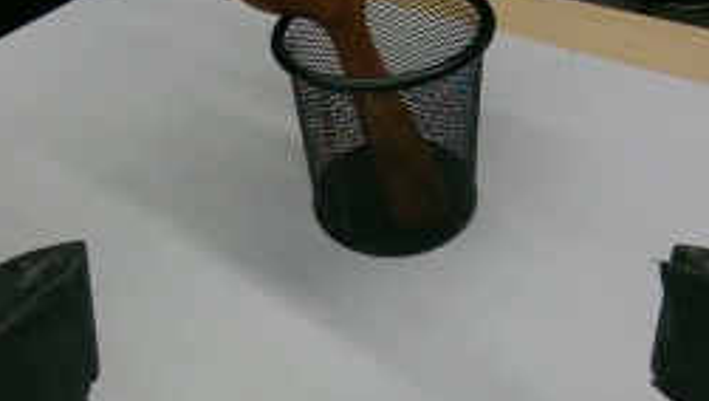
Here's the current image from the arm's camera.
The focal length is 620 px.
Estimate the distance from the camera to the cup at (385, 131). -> The distance between the lens and the cup at (385, 131) is 24.0 cm.
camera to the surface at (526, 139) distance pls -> The camera sees the surface at (526, 139) at a depth of 34.1 cm.
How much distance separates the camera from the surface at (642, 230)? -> The estimated depth of the surface at (642, 230) from the camera is 28.7 cm.
